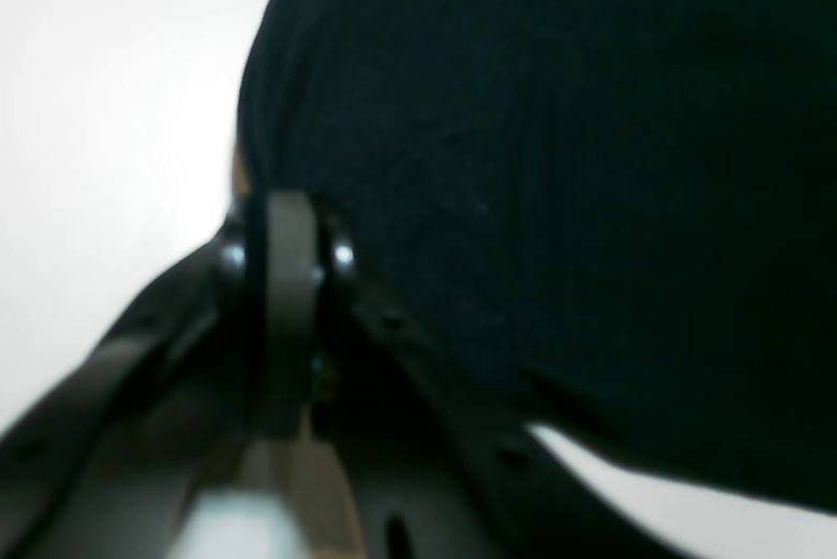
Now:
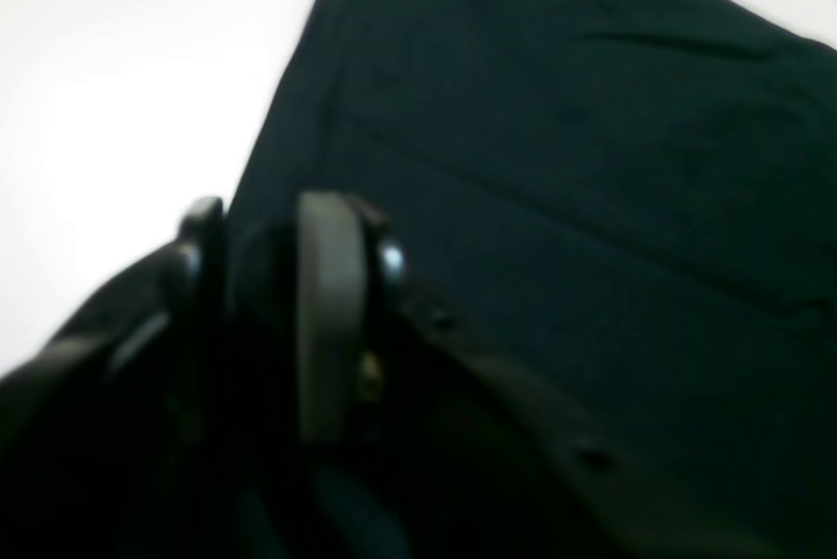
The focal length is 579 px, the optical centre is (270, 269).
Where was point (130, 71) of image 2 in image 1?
out of view
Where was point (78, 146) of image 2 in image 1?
out of view
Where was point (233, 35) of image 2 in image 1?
out of view
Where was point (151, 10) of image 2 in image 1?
out of view
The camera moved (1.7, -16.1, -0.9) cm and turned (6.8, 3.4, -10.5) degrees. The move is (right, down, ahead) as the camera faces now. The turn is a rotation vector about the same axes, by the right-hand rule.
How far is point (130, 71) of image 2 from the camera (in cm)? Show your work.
In image 1: out of view, so can't triangulate
Depth by eye ≈ 23.4 cm
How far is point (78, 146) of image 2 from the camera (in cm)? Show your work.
In image 1: out of view, so can't triangulate
Depth by eye ≈ 21.4 cm
